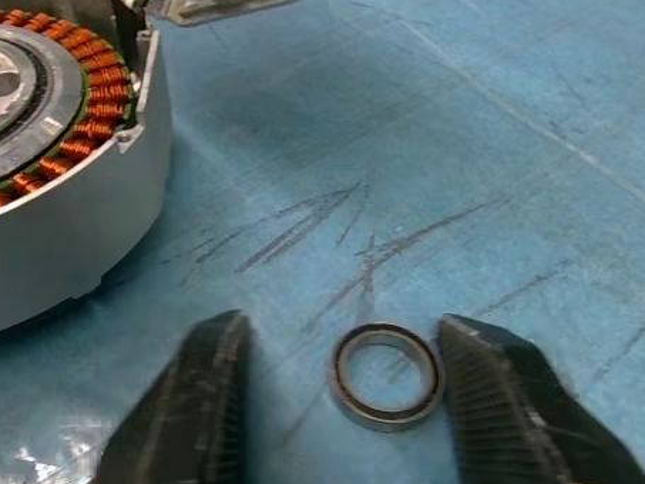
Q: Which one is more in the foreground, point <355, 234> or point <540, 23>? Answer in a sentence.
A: Point <355, 234> is closer.
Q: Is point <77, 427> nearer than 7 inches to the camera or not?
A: yes
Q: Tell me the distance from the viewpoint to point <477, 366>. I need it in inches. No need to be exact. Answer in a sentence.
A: I'd estimate 3 inches.
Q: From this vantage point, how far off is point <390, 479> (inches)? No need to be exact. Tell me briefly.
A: Maybe 4 inches.
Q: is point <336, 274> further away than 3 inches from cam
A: yes
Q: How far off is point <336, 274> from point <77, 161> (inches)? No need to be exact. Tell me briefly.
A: ~2 inches
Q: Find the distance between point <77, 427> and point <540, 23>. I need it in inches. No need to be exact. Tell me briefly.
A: Somewhere around 7 inches.
